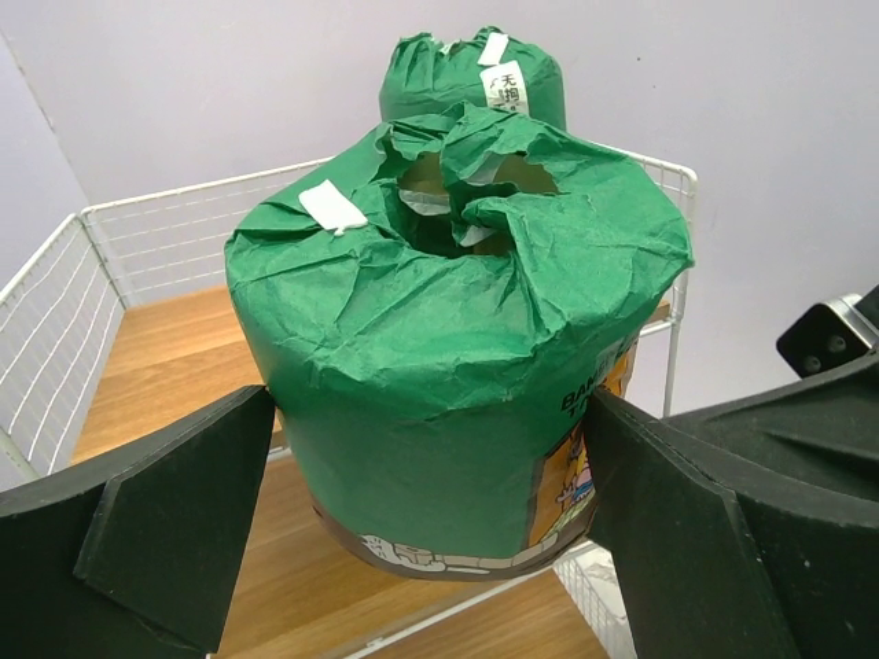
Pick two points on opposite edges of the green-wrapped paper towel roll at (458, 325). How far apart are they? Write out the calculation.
True size ≈ 11.3 cm
Edges: (311, 492), (612, 151)
Apparent size = sqrt((612 - 311)^2 + (492 - 151)^2) = 455 px
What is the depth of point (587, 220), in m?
0.11
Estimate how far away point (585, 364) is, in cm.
10.1
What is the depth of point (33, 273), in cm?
25.3
